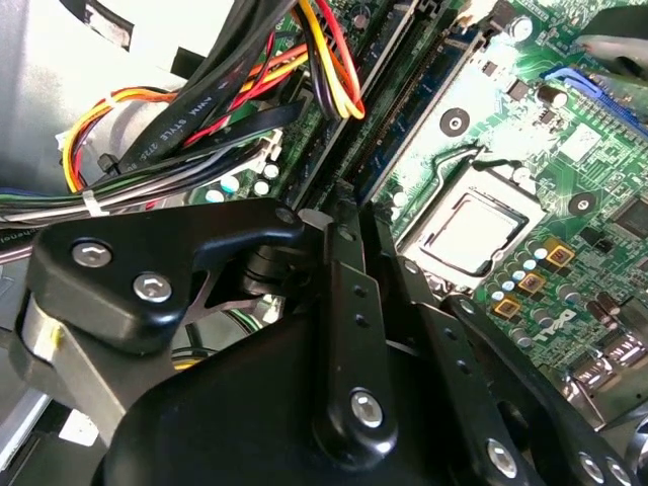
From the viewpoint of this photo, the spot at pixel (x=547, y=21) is 0.141 m away.
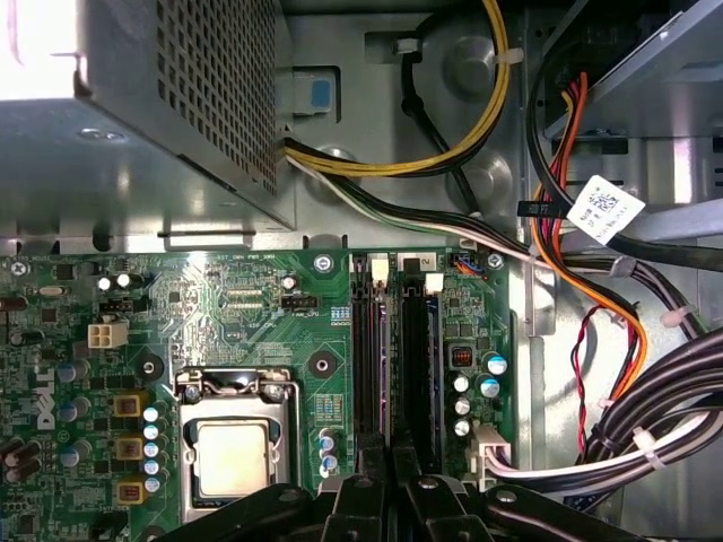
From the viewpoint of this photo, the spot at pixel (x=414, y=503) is 0.099 m away.
